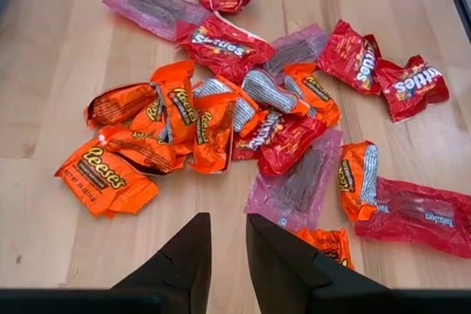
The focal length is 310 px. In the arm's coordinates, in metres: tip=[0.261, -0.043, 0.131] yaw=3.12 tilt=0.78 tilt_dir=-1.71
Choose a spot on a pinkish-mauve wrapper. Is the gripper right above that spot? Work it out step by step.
Pinkish-mauve wrapper: pixel (266, 204)
Where the gripper would land: (199, 273)
Error right in the image ≈ 0.057 m
Error up in the image ≈ 0.057 m
Image right, in the arm's axes = (cos(yaw), sin(yaw)) = (cos(3.12), sin(3.12)) = (-1.000, 0.022)
Image up, in the arm's axes = (-sin(yaw), cos(yaw)) = (-0.022, -1.000)
Move = error right × image right + error up × image up = 0.057 × (-1.000, 0.022) + 0.057 × (-0.022, -1.000) = (-0.058, -0.056) m
New position = tip + move = (0.261, -0.043) + (-0.058, -0.056) = (0.203, -0.099) m
Distance to move = √((-0.058)² + (-0.056)²) = 0.081 m
Lined up (within 0.02 m)? 0.081 ≥ 0.02, so no
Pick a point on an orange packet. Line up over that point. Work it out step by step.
Orange packet: pixel (113, 190)
Where the gripper would land: (199, 273)
Error right in the image ≈ -0.070 m
Error up in the image ≈ 0.060 m
Image right, in the arm's axes = (cos(yaw), sin(yaw)) = (cos(3.12), sin(3.12)) = (-1.000, 0.022)
Image up, in the arm's axes = (-sin(yaw), cos(yaw)) = (-0.022, -1.000)
Move = error right × image right + error up × image up = -0.070 × (-1.000, 0.022) + 0.060 × (-0.022, -1.000) = (0.069, -0.062) m
New position = tip + move = (0.261, -0.043) + (0.069, -0.062) = (0.330, -0.105) m
Distance to move = √(0.069² + (-0.062)²) = 0.093 m
Already lined up (within 0.02 m)? 0.093 ≥ 0.02, so no
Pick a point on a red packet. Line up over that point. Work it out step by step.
Red packet: pixel (414, 86)
Where the gripper would land: (199, 273)
Error right in the image ≈ 0.215 m
Error up in the image ≈ 0.180 m
Image right, in the arm's axes = (cos(yaw), sin(yaw)) = (cos(3.12), sin(3.12)) = (-1.000, 0.022)
Image up, in the arm's axes = (-sin(yaw), cos(yaw)) = (-0.022, -1.000)
Move = error right × image right + error up × image up = 0.215 × (-1.000, 0.022) + 0.180 × (-0.022, -1.000) = (-0.219, -0.175) m
New position = tip + move = (0.261, -0.043) + (-0.219, -0.175) = (0.042, -0.218) m
Distance to move = √((-0.219)² + (-0.175)²) = 0.280 m
Already lined up (within 0.02 m)? 0.280 ≥ 0.02, so no
